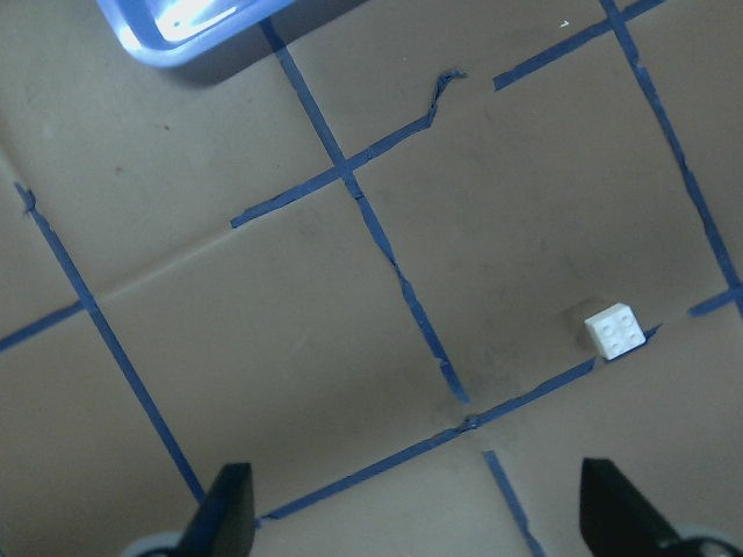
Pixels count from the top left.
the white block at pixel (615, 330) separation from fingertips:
0.319 metres
